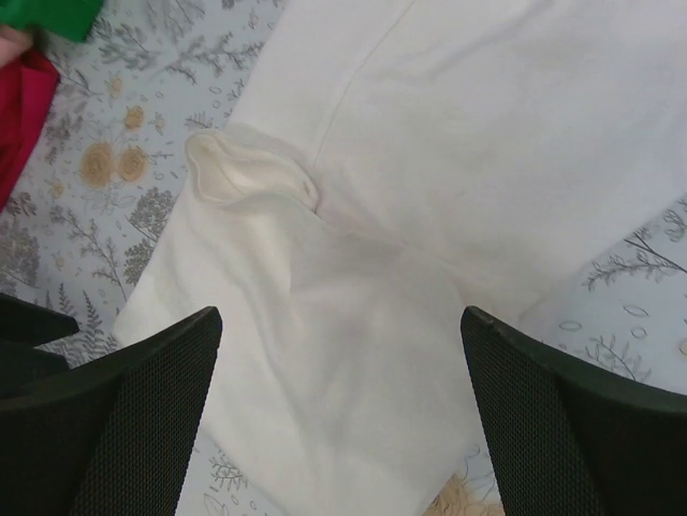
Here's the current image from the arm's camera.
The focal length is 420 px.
How far ahead, along the approach direction, is the white cloth seen at (495, 139) from the gripper fingers (centimetres)? Digits only. 13.1
Is the white cloth seen at (495, 139) left or right of the gripper, and by how much (centimetres)? Digits only. Use signs: + is right. 8.9
